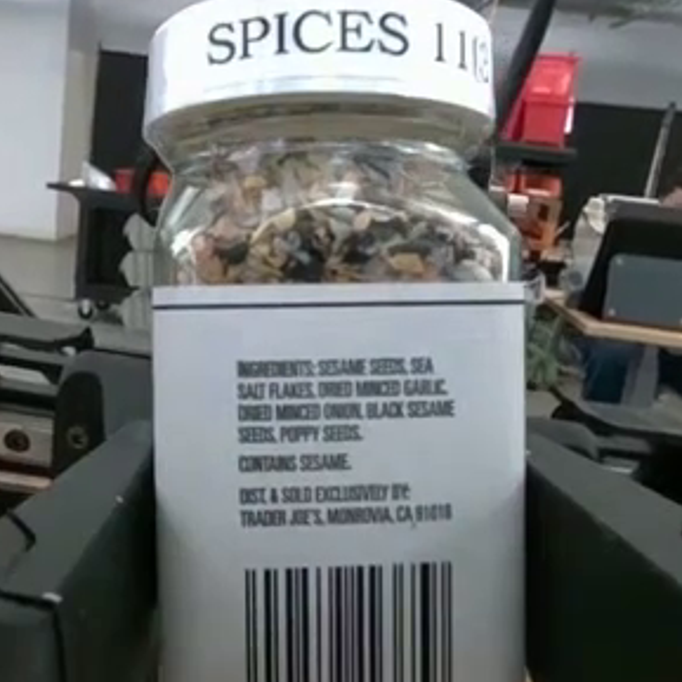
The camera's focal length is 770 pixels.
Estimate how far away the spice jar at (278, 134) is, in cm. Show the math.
True size ≈ 4.0 cm
Edge pixels: (147, 136), (492, 131)
Apparent size = √((492 - 147)² + (136 - 131)²) = 345 px
Distance = focal length × true size / apparent size = 770 × 4.0 / 345 = 8.9 cm
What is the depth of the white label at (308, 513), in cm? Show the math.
True size ≈ 3.9 cm
Edge pixels: (158, 516), (522, 511)
Apparent size = √((522 - 158)² + (516 - 511)²) = 364 px
Distance = focal length × true size / apparent size = 770 × 3.9 / 364 = 8.2 cm
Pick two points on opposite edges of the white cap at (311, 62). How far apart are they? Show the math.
True size ≈ 4.0 cm
Edge pixels: (150, 67), (492, 57)
Apparent size = √((492 - 150)² + (67 - 57)²) = 342 px
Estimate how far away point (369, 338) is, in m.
0.080
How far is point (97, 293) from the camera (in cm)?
362.9
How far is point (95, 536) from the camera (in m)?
0.072
